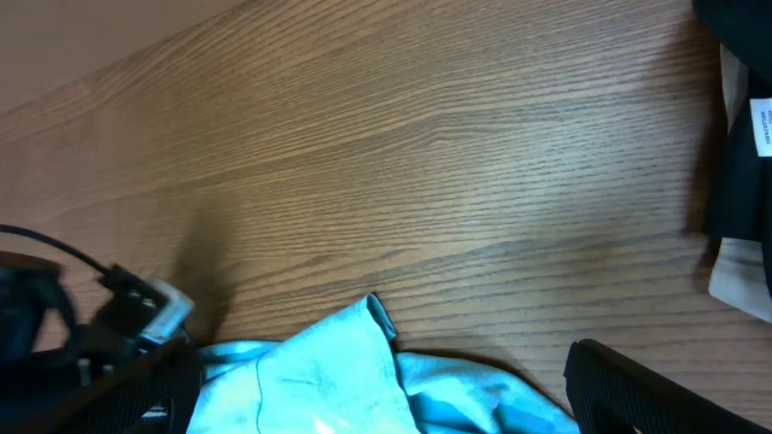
### With the camera's leftward direction counted as positive, is the sideways correction the gripper needs to line up with the white label at (756, 118) negative or positive?
negative

### Hand placement for shoving the white label at (756, 118) toward the gripper: right or left side of it, from the camera's view?
right

